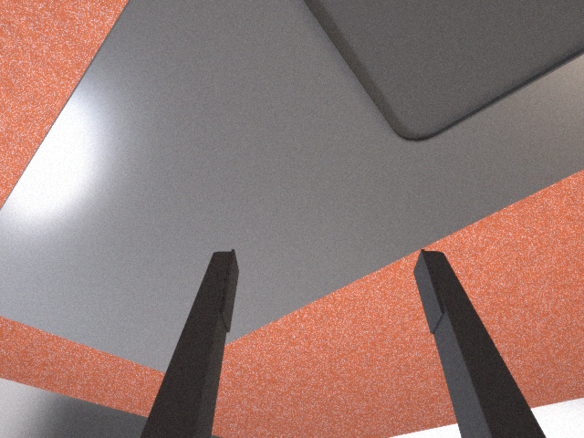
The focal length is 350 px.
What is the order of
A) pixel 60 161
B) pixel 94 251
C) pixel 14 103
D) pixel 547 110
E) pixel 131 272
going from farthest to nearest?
pixel 14 103 > pixel 131 272 > pixel 94 251 > pixel 60 161 > pixel 547 110

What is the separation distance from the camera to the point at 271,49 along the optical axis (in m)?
0.365

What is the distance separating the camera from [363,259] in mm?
604

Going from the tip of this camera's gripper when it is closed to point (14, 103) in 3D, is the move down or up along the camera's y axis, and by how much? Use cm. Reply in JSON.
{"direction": "up", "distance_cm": 47.1}

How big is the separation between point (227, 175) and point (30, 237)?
1.196 ft

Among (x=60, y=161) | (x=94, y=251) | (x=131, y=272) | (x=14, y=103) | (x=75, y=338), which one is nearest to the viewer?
(x=60, y=161)

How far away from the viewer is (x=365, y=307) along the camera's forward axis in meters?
2.396

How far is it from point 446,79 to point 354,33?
0.375 ft

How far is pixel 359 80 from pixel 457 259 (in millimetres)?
1897

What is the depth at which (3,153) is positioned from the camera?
1.564m

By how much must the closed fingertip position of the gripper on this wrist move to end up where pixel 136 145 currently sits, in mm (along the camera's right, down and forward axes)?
(-212, -110, 305)

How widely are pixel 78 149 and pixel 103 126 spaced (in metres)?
0.057

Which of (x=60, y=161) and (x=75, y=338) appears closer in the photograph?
(x=60, y=161)

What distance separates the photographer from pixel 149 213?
535mm

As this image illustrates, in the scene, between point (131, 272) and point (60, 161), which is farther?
point (131, 272)

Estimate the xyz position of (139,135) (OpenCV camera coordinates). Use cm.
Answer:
(-19.0, -10.4, 44.0)

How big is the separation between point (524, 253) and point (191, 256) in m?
2.009

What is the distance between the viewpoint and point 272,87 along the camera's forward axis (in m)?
0.393

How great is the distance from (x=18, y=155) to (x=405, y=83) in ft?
5.868

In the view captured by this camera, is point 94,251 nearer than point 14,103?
Yes

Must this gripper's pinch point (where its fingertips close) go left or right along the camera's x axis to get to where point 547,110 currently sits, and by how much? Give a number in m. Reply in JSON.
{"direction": "right", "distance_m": 0.280}

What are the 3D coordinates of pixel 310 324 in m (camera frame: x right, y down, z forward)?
(0.136, 0.766, 2.574)

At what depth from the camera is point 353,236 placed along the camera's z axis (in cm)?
56.4

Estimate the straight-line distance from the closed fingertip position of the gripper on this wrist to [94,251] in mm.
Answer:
575

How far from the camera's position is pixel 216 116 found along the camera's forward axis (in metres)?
0.420

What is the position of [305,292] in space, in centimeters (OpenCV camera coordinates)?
(2.5, 14.0, 67.7)

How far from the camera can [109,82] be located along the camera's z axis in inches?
15.47
